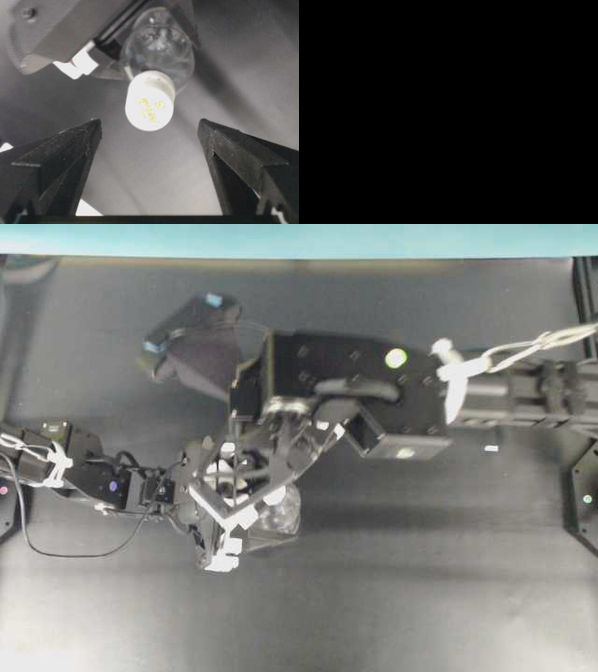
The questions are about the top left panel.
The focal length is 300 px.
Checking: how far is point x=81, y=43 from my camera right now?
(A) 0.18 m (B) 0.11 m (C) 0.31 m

A

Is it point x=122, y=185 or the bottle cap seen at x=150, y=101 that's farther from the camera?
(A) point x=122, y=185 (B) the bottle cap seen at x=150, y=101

A

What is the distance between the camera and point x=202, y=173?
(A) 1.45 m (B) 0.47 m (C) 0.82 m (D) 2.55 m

B

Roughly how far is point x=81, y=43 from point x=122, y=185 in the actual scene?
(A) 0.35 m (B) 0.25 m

A

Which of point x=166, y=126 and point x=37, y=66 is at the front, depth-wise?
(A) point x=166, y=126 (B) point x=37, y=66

B

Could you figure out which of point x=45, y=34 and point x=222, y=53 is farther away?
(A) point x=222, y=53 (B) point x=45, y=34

A

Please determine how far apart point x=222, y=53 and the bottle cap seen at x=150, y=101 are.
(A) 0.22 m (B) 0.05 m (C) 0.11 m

A

